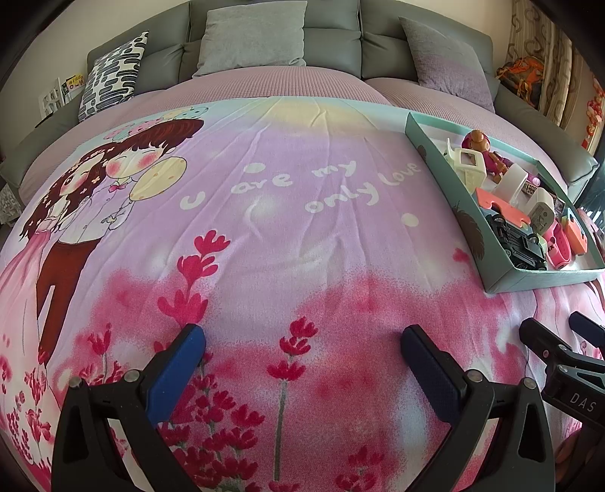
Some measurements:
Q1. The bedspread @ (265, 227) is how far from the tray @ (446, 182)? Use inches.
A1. 6.2

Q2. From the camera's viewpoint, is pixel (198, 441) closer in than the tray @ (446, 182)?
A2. yes

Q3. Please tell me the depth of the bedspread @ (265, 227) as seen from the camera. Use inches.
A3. 5.7

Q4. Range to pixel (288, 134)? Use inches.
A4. 8.8

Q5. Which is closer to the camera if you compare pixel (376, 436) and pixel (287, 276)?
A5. pixel (376, 436)

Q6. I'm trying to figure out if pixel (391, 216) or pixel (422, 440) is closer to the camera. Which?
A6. pixel (422, 440)

